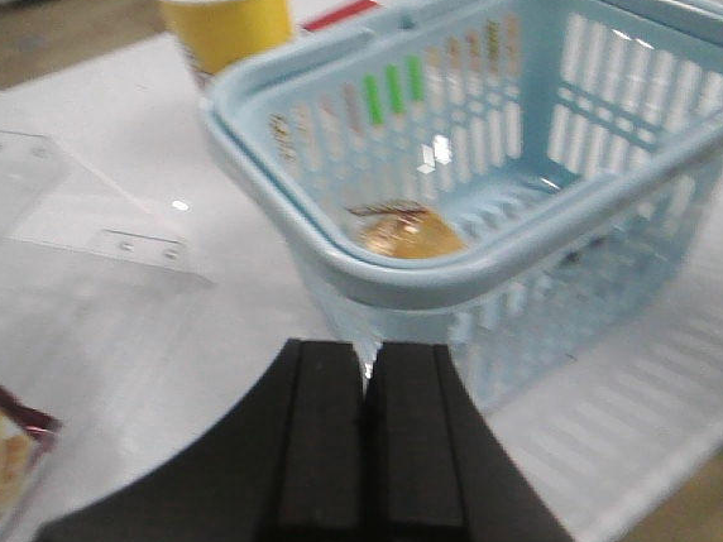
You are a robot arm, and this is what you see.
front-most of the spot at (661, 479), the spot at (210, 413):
the spot at (661, 479)
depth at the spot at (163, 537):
6.4 cm
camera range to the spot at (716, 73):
39.3 cm
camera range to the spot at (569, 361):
43.9 cm
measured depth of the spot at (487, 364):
36.6 cm
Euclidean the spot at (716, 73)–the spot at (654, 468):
25.0 cm
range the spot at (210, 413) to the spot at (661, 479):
29.2 cm
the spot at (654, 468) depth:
38.2 cm
